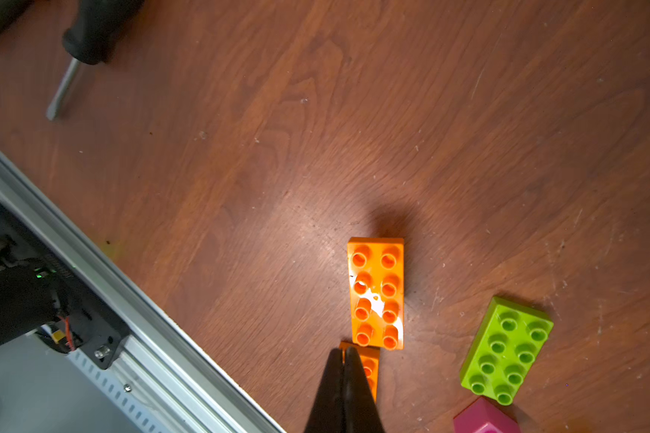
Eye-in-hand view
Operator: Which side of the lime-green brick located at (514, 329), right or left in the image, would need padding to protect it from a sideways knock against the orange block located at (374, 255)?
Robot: left
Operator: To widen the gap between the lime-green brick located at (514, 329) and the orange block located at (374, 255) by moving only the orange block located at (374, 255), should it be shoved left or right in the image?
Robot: left
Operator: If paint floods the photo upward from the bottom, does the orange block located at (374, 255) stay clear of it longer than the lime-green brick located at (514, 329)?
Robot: yes
